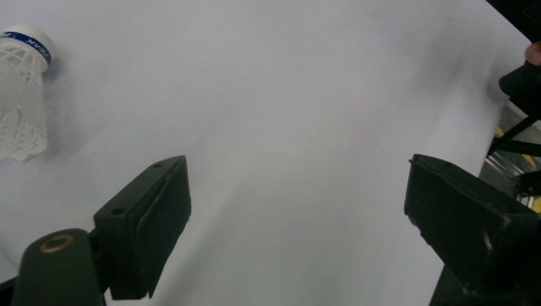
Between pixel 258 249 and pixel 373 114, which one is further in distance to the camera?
pixel 373 114

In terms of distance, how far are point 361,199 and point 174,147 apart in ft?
0.49

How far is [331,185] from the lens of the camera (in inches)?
8.66

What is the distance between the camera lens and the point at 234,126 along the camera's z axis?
8.34 inches

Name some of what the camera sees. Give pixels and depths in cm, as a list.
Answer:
- white shuttlecock (21, 93): 15.6 cm

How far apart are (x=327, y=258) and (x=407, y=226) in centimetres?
7.9

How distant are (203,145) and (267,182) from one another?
54 millimetres

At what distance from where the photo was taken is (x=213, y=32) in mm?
232

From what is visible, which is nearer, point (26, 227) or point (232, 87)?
point (26, 227)

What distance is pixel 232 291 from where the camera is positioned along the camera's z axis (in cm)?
17.8

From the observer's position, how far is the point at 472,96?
29.8 centimetres

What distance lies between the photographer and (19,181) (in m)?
0.16

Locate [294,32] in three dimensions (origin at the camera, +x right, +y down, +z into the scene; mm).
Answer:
(21, -112, 256)

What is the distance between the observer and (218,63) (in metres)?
0.23

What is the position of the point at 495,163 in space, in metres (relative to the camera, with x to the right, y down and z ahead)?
(0.983, 0.046, 1.200)

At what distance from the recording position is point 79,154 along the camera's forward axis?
0.18 m

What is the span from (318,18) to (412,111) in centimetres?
12.9

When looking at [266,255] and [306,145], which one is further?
[306,145]
